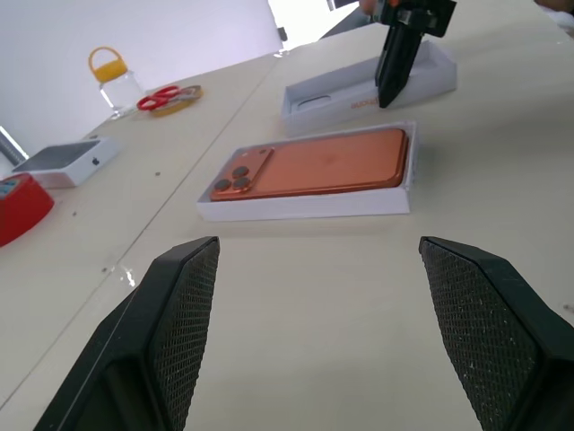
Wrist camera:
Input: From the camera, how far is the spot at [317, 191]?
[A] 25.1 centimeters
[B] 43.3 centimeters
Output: [A] 25.1 centimeters
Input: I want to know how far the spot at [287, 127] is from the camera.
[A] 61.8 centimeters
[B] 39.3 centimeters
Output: [B] 39.3 centimeters
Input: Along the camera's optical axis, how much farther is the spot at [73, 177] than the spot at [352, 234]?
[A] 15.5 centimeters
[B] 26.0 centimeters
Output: [B] 26.0 centimeters
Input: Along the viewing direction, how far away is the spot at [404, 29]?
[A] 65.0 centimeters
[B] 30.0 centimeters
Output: [B] 30.0 centimeters
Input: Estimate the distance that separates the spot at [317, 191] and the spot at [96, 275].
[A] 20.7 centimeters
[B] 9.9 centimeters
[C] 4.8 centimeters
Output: [A] 20.7 centimeters
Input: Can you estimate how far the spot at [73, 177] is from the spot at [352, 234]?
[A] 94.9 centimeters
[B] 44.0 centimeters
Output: [B] 44.0 centimeters
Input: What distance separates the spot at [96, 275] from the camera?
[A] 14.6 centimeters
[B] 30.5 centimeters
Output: [B] 30.5 centimeters
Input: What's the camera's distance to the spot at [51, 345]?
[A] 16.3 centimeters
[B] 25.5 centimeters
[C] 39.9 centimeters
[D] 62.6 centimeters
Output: [B] 25.5 centimeters
